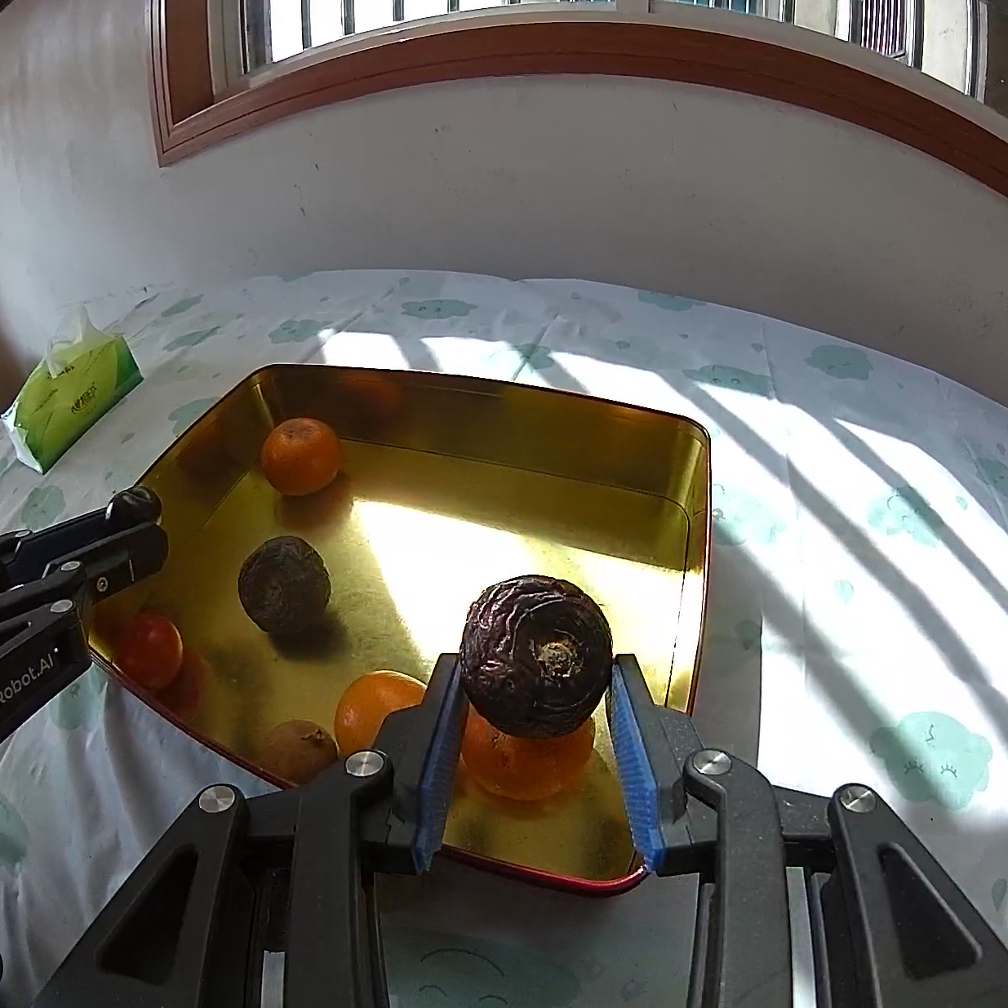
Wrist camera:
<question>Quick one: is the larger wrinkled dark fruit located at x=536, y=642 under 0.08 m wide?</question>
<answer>Yes.</answer>
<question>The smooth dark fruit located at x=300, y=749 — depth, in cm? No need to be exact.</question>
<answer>Roughly 13 cm from the viewpoint.</answer>
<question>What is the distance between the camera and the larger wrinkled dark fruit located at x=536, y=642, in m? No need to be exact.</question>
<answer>Looks like 0.11 m.</answer>
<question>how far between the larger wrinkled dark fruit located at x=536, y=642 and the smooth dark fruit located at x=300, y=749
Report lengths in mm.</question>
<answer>I get 85 mm.</answer>
